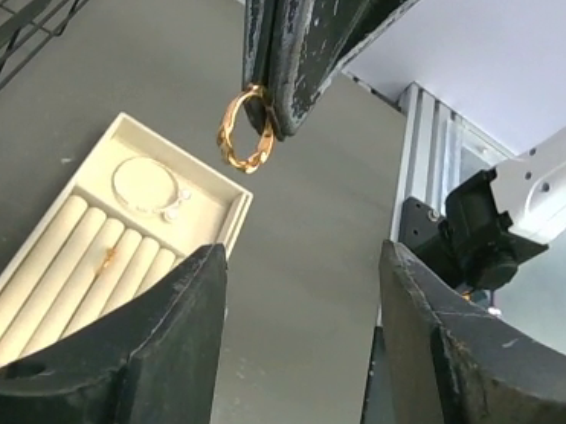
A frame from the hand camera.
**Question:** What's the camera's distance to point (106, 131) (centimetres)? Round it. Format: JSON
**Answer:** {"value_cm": 51}

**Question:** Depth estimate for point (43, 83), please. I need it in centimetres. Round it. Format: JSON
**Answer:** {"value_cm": 50}

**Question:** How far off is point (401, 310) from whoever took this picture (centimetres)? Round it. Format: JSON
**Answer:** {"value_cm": 11}

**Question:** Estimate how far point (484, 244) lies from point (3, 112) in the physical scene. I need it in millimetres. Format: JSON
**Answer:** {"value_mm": 408}

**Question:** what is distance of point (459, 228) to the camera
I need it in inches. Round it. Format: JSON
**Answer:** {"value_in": 21}

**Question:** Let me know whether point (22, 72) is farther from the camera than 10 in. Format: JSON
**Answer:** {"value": true}

